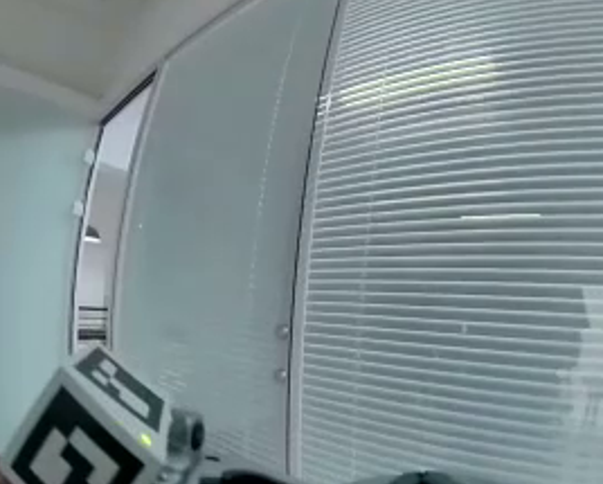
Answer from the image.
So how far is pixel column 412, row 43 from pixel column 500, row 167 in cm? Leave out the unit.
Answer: 39.1
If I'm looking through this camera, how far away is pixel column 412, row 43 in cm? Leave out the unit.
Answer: 71.8
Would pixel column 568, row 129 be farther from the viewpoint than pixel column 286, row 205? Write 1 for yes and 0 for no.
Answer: 0
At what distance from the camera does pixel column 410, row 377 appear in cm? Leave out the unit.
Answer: 54.9
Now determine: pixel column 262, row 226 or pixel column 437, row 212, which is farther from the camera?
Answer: pixel column 262, row 226
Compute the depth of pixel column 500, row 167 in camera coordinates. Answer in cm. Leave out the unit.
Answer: 51.8
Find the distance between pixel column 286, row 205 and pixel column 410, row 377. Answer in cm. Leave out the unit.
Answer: 49.4
